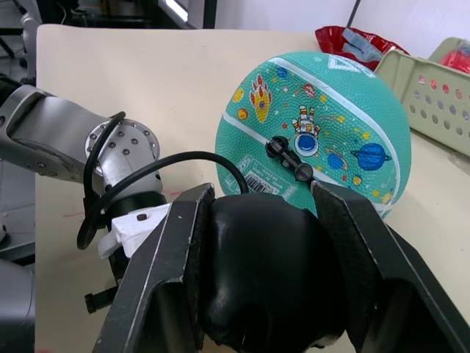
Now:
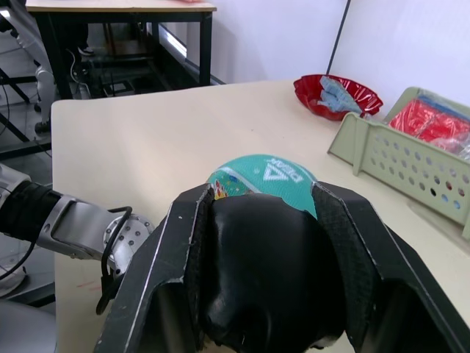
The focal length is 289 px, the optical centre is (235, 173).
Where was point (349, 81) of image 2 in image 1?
[373, 36]
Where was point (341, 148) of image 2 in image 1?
hidden
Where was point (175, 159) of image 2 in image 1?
[183, 95]
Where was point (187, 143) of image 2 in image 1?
[196, 80]
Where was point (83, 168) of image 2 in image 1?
[72, 96]
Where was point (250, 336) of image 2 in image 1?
on the gripper
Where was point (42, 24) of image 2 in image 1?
out of view
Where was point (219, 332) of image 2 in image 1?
on the gripper
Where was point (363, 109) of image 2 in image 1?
hidden
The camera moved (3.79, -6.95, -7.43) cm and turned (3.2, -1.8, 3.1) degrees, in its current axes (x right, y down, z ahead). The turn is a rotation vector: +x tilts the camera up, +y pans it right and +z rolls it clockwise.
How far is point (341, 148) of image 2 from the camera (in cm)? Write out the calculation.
In image 1: hidden, so can't triangulate
Depth ≈ 56.8 cm
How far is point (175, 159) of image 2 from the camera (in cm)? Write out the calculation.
In image 1: (183, 95)
Lens distortion: small
Without the rotation = (183, 95) rotated by (-3.2, 1.8, -3.1) degrees = (189, 115)
Disparity in y = 115 - 159 = -44 px
Pixels from centre = 115 - 173 = -58 px
Depth = (focal length · move down - pixels from centre · move ahead) / disparity = (289 · (-6.95) - (-58) · (-7.43)) / (-44) = (-2008.55 - 430.94) / (-44) = -2439.49 / (-44) = 55.4 cm
